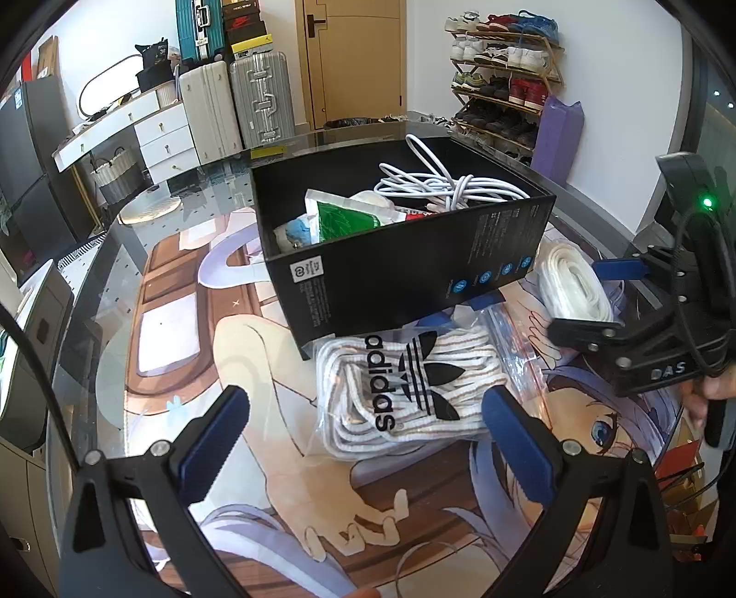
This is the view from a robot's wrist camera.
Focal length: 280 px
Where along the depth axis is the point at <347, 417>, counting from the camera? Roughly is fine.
11 centimetres.
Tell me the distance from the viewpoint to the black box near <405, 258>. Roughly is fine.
13 centimetres.
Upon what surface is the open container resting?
A table with an illustrated covering.
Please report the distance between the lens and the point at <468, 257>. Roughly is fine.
15 centimetres.
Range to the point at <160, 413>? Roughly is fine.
13 centimetres.
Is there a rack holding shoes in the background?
Yes, there is.
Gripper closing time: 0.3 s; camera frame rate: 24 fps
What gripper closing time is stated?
The stated gripper closing time is 0.3 s.
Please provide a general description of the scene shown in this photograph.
An open black box holding a white cable and several small packages stands on a table covered with an anime-style illustration. In front of it lies a clear packet of white cord bearing an adidas logo, while a second gripper at the right is near another bundle of white cord. Suitcases, a door and a rack of shoes are visible in the background.
